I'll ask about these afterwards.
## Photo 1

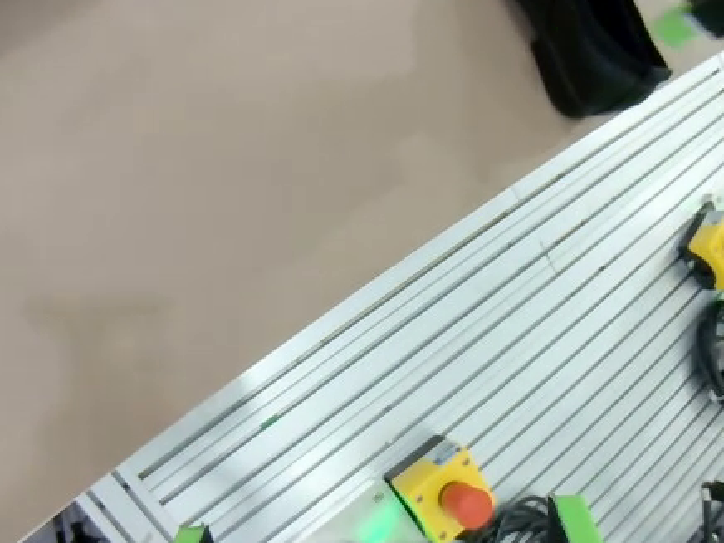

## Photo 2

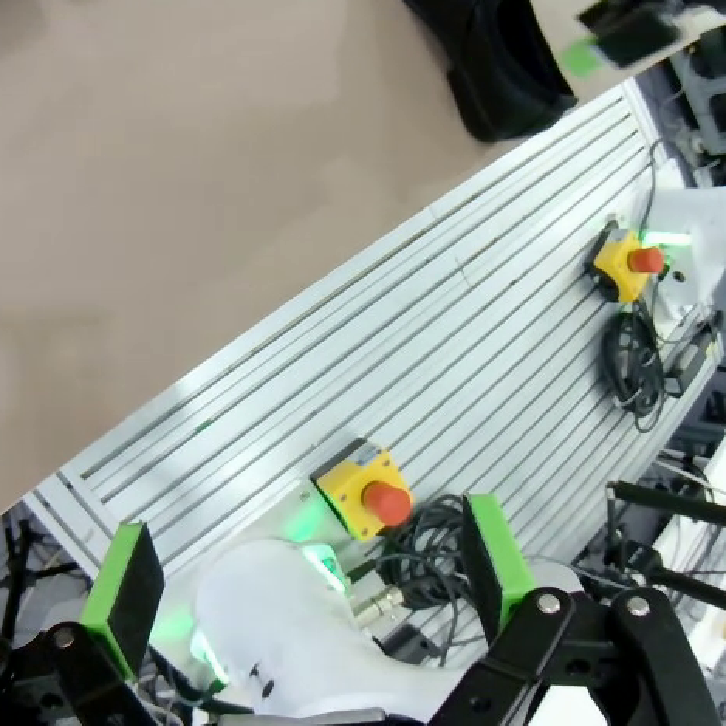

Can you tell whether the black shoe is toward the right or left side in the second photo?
right

